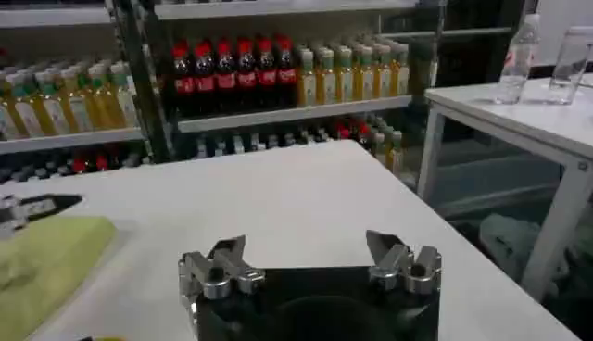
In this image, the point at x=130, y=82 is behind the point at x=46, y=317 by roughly 0.59 m.
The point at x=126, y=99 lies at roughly 0.99 m from the camera.
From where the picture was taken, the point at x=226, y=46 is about 1.02 m away.
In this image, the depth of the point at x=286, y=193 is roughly 0.49 m.
